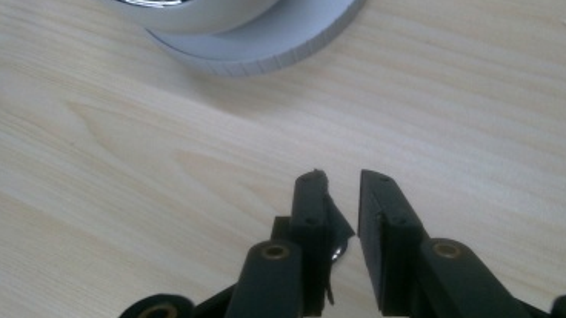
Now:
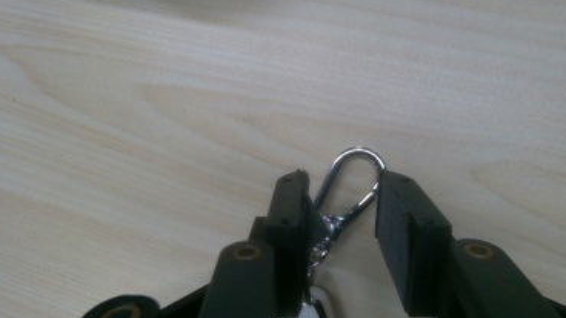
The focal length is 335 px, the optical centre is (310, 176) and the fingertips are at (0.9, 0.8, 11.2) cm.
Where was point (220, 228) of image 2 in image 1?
[218, 267]
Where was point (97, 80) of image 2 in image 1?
[143, 141]
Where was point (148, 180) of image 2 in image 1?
[166, 222]
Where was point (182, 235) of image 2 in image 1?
[186, 269]
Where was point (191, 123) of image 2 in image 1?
[209, 184]
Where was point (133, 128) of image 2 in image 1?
[163, 180]
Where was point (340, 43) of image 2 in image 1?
[326, 146]
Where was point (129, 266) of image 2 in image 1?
[137, 289]
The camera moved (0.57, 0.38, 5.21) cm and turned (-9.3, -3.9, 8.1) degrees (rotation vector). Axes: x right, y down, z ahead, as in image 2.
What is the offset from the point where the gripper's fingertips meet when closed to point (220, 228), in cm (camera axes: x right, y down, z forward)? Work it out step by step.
Same point in image 1: (218, 267)
Lens distortion: small
Without the rotation = (218, 267) rotated by (9.3, 3.9, -8.1) degrees = (254, 220)
Parallax in x = 254 - 220 = 34 px
Pixels from centre = 254 - 310 = -56 px
Depth = (focal length · move right - pixels from centre · move ahead) / parallax = (335 · 0.57 - (-56) · 5.21) / 34 = (190.95 - (-291.76)) / 34 = 482.71 / 34 = 14.2 cm
Right of the camera = (x - centre x) · depth / focal length = (220 - 310) · 14.2 / 335 = -3.8 cm
Down from the camera = (y - centre y) · depth / focal length = (228 - 176) · 14.2 / 335 = 2.2 cm
Offset = (right, down, depth) - fingertips = (-3.8, 2.2, 14.2) - (0.9, 0.8, 11.2) = (-4.7, 1.4, 3.0) cm
Would closing now pinch that exact spot? no
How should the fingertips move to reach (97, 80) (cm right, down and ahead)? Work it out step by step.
Same point in image 1: (143, 141)
Lens distortion: small
Without the rotation = (143, 141) rotated by (9.3, 3.9, -8.1) degrees = (160, 109)
Parallax in x = 160 - 97 = 63 px
Pixels from centre = 160 - 310 = -150 px
Depth = (focal length · move right - pixels from centre · move ahead) / parallax = (335 · 0.57 - (-150) · 5.21) / 63 = (190.95 - (-781.5)) / 63 = 972.45 / 63 = 15.4 cm
Right of the camera = (x - centre x) · depth / focal length = (97 - 310) · 15.4 / 335 = -9.8 cm
Down from the camera = (y - centre y) · depth / focal length = (80 - 176) · 15.4 / 335 = -4.4 cm
Offset = (right, down, depth) - fingertips = (-9.8, -4.4, 15.4) - (0.9, 0.8, 11.2) = (-10.7, -5.2, 4.2) cm
Would closing now pinch that exact spot? no
